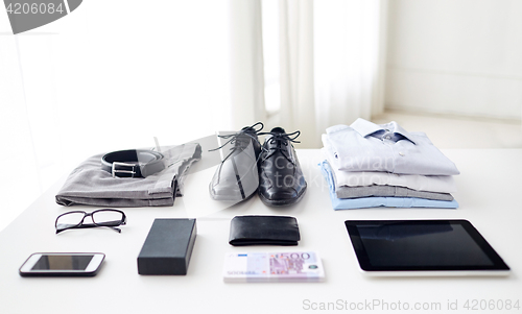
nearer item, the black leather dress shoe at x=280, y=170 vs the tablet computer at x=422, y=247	the tablet computer
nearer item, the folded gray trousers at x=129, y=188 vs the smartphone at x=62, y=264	the smartphone
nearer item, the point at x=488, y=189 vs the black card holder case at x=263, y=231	the black card holder case at x=263, y=231
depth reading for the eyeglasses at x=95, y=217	1.2 m
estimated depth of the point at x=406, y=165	1.2 m
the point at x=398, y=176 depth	1.2 m
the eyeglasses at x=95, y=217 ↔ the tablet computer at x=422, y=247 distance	0.6 m
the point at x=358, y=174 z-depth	1.2 m
